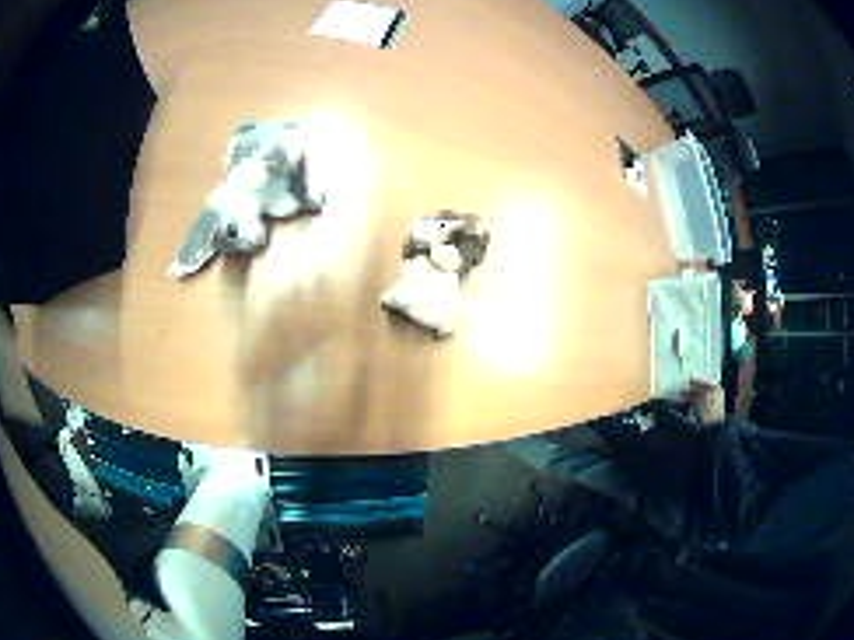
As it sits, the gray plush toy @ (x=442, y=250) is 9cm tall.
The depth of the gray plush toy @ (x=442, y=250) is 26cm.
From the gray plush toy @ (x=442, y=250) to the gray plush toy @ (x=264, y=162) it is 19cm.
